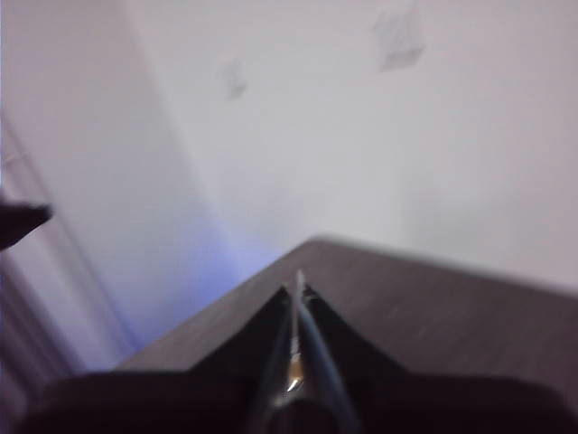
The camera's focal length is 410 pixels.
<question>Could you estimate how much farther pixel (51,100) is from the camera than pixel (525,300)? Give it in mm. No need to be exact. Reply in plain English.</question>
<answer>Around 485mm, I think.</answer>
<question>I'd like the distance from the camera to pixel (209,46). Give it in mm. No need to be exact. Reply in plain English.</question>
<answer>Depth: 1190mm.</answer>
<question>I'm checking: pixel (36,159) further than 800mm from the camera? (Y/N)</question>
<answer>Y.</answer>
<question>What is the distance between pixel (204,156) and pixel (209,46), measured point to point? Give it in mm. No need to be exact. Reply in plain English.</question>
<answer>Around 429mm.</answer>
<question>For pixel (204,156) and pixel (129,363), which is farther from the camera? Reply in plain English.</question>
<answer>It would be pixel (204,156).</answer>
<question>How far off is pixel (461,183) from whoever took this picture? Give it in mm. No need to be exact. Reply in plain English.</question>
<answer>Looks like 815mm.</answer>
